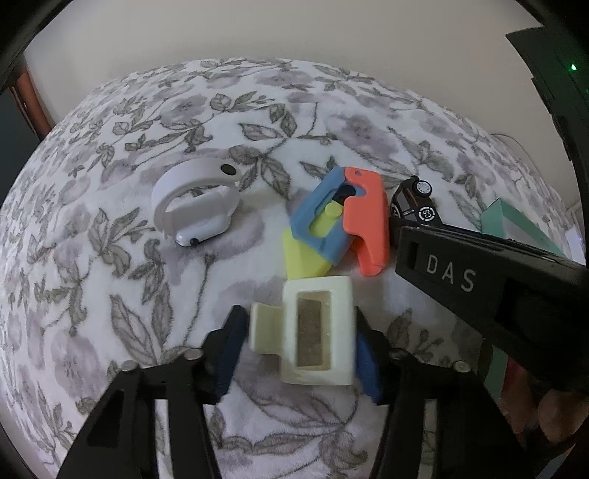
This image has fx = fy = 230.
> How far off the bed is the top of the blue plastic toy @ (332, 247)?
Its top is 0.7 inches up.
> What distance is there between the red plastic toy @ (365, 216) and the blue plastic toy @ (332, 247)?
~1.1 inches
